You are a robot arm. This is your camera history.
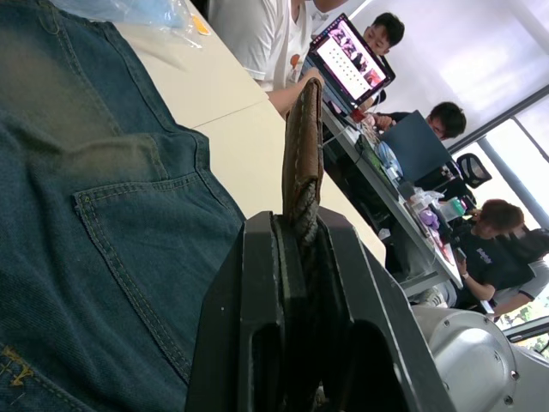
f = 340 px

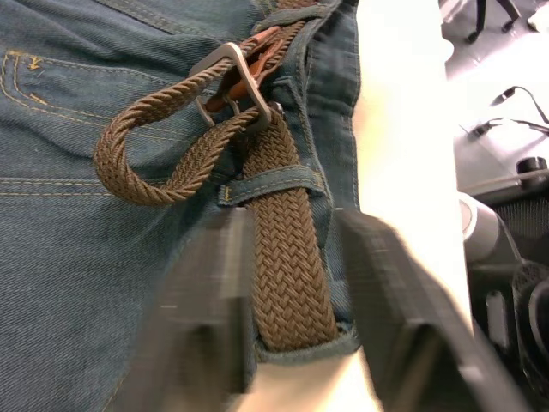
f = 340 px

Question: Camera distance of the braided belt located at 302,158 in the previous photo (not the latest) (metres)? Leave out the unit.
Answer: 0.078

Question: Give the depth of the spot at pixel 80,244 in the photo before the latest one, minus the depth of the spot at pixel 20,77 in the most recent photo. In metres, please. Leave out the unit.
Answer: 0.038

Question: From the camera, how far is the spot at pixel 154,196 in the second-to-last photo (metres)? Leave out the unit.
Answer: 0.291

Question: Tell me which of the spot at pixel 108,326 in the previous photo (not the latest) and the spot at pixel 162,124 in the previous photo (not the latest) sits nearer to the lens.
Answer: spot at pixel 108,326 in the previous photo (not the latest)

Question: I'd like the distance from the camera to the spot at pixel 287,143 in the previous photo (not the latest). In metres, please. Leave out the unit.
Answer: 0.086

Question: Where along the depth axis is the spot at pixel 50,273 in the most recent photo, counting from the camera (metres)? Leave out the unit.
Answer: 0.150

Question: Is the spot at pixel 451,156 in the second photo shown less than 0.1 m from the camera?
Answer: no

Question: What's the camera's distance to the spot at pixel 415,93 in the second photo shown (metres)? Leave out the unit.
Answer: 0.300

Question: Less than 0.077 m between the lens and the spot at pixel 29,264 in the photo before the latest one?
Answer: no

